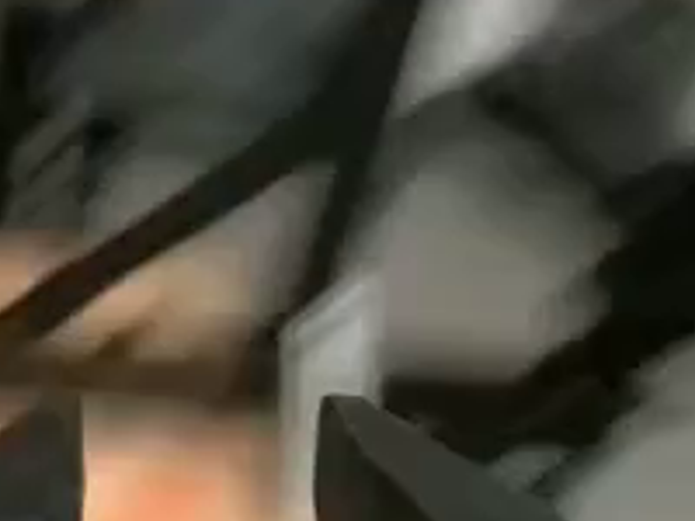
<question>Depth check: is the surface at (x=606, y=463) in front of the surface at (x=123, y=15) from the camera's point of view?
A) Yes B) No</question>
<answer>A) Yes</answer>
<question>Which is farther away in this picture, the surface at (x=29, y=46) or the surface at (x=679, y=276)?
A) the surface at (x=679, y=276) B) the surface at (x=29, y=46)</question>
<answer>B) the surface at (x=29, y=46)</answer>
<question>At what distance from the camera does the surface at (x=658, y=390) appear?
A) 0.863 metres B) 0.606 metres C) 1.229 metres D) 1.750 metres</question>
<answer>A) 0.863 metres</answer>
<question>how far the surface at (x=606, y=463) from the surface at (x=658, y=390)
A) 0.408 metres B) 0.220 metres C) 0.119 metres D) 0.064 metres</question>
<answer>D) 0.064 metres</answer>
<question>i need the depth for the surface at (x=168, y=102)
A) 0.292 metres B) 1.036 metres C) 0.155 metres D) 0.550 metres</question>
<answer>B) 1.036 metres</answer>
<question>How far does the camera sit from the surface at (x=116, y=116)?
A) 1.782 metres B) 1.045 metres</question>
<answer>B) 1.045 metres</answer>
